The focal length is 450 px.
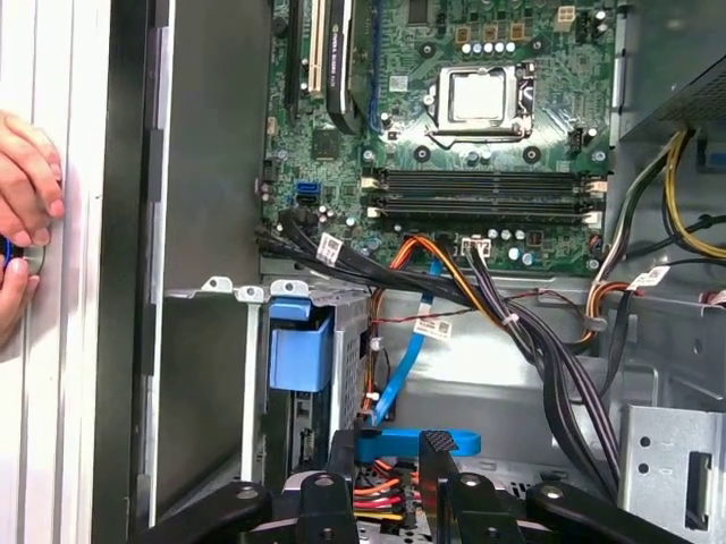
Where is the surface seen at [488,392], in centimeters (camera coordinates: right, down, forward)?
(9.5, 8.5, 33.5)

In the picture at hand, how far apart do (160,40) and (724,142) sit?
34.3 centimetres

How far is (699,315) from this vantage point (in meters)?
0.18

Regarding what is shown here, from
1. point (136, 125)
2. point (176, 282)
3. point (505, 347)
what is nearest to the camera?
point (136, 125)

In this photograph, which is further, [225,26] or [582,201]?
[582,201]

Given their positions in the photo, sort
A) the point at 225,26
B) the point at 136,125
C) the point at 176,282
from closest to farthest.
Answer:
the point at 136,125
the point at 176,282
the point at 225,26

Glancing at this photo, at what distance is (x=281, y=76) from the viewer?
34.4 centimetres

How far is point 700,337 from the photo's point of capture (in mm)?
183

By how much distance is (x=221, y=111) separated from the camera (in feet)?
0.89

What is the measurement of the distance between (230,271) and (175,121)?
118 mm

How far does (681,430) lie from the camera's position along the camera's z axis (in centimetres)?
16.3

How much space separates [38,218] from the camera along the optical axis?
0.39 m

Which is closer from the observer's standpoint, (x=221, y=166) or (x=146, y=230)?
(x=146, y=230)

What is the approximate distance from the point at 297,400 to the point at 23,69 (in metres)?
0.44

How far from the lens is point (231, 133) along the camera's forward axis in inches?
11.37

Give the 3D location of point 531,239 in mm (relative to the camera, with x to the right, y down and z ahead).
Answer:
(116, -27, 305)

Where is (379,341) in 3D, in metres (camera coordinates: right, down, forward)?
(0.011, 0.038, 0.272)

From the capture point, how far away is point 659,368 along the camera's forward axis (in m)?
0.22

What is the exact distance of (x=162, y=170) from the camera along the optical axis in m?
0.20

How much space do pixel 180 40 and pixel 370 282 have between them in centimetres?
16.0

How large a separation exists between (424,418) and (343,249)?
0.523 ft

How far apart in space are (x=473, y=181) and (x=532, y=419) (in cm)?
17.9

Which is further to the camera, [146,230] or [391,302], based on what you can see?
[391,302]
